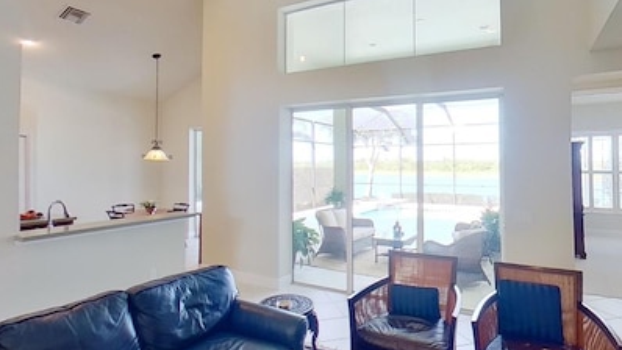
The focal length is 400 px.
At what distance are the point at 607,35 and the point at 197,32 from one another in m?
5.73

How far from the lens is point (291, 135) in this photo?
5.15 metres

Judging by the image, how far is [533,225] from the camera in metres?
3.66

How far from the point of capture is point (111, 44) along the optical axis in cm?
632

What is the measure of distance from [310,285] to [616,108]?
7516 millimetres

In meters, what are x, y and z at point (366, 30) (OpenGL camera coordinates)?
(0.67, 1.73, -4.61)

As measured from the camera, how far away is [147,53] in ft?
22.4

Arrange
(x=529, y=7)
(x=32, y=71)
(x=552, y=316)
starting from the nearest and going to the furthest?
(x=552, y=316), (x=529, y=7), (x=32, y=71)

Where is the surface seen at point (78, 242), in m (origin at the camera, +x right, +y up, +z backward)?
(-1.92, -0.56, -3.44)

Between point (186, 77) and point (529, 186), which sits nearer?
point (529, 186)

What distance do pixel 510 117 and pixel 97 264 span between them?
4.02 meters

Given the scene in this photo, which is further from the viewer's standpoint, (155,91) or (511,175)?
(155,91)

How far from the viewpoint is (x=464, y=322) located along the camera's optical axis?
393 cm

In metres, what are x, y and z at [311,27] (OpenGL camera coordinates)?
(0.02, 1.91, -4.99)

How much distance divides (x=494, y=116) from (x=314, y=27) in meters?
2.46

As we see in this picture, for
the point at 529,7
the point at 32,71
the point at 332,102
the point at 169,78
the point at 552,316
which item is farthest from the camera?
the point at 169,78

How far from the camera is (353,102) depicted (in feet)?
15.3

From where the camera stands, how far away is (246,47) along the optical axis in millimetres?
5229

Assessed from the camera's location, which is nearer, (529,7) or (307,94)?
(529,7)

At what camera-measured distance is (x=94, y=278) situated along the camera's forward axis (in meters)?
3.61

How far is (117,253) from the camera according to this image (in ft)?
12.5

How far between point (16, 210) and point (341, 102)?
3237 mm

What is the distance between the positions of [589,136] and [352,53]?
6.54 metres
